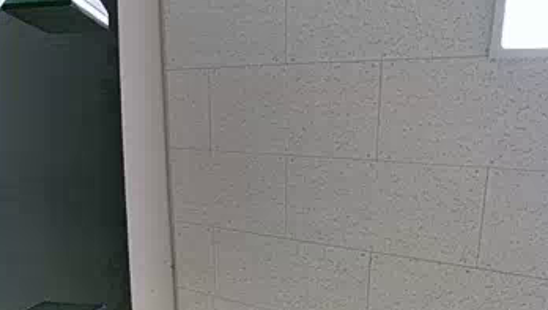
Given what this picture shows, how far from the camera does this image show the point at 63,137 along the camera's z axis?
888mm

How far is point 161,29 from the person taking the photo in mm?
1258

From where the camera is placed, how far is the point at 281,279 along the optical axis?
1.207 m

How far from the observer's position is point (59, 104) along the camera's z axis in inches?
34.23

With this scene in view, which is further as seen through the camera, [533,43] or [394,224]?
[394,224]

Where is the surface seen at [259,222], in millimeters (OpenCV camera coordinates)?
(-53, 243, 1210)

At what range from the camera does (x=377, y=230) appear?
1.051m

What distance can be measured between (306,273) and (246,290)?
0.863 feet

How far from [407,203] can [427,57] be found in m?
0.420

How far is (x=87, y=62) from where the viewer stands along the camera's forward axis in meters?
0.935

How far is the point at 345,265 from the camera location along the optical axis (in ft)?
3.626

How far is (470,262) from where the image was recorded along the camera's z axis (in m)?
0.959

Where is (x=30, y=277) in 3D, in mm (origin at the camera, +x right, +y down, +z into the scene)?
(-609, 308, 835)

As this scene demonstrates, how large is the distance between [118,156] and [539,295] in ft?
4.178

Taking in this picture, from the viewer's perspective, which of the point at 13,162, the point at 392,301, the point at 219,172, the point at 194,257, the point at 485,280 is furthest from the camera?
the point at 194,257

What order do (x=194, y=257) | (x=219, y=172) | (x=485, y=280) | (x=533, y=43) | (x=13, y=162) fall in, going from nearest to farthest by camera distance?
(x=13, y=162)
(x=533, y=43)
(x=485, y=280)
(x=219, y=172)
(x=194, y=257)

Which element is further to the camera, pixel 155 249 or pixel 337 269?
pixel 155 249

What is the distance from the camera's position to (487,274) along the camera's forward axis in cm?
94.6

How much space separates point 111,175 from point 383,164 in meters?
0.828

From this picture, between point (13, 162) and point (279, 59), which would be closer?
point (13, 162)

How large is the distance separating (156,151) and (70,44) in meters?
0.480

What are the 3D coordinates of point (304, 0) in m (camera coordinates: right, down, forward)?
(0.093, -0.468, 1.043)

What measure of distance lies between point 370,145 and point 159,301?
101.0cm
